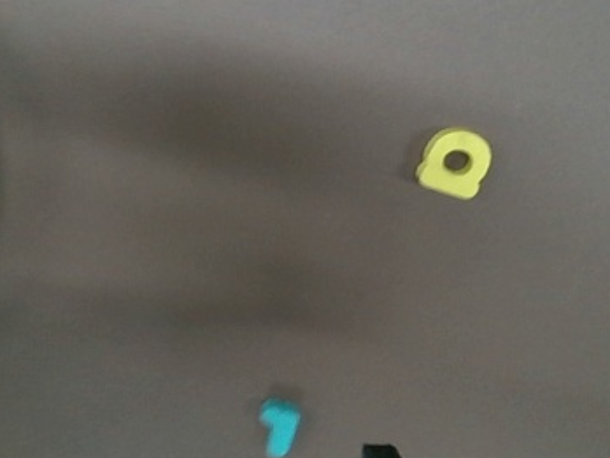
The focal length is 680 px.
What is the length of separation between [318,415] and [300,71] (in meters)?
0.16

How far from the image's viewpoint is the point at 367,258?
0.954 feet

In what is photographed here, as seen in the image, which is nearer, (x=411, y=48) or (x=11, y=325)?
(x=411, y=48)

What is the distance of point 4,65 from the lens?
247mm

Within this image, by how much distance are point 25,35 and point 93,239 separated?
0.09 meters

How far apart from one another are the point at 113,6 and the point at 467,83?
13.8 centimetres

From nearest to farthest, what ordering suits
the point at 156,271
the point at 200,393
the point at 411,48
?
the point at 411,48
the point at 156,271
the point at 200,393

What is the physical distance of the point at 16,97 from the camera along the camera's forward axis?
0.25 metres

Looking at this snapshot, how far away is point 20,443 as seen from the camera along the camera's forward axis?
309 mm

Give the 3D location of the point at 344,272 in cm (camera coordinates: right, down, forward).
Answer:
(1.6, 1.8, 29.2)

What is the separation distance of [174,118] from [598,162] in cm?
16.9

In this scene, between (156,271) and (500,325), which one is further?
(500,325)

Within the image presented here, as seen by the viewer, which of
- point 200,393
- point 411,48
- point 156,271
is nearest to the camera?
point 411,48

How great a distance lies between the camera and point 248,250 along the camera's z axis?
285 mm

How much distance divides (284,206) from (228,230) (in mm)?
25

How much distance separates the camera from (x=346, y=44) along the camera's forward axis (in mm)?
258

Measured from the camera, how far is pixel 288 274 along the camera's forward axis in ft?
0.95

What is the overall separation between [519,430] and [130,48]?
0.794 feet

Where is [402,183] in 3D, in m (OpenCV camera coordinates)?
(0.038, -0.019, 0.280)

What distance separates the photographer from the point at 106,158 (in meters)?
0.26

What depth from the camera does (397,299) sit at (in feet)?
0.98

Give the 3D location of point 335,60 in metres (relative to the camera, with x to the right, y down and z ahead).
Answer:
(0.011, -0.064, 0.260)

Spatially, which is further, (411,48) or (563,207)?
(563,207)
